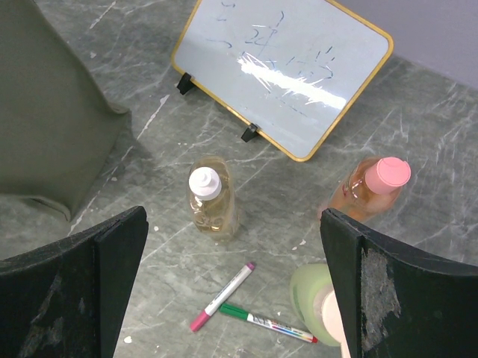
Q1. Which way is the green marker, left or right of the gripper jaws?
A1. Left.

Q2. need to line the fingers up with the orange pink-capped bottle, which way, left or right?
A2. Right.

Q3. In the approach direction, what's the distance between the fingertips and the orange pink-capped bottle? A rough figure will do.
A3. 9 cm.

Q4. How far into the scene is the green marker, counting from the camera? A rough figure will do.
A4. 41 cm.

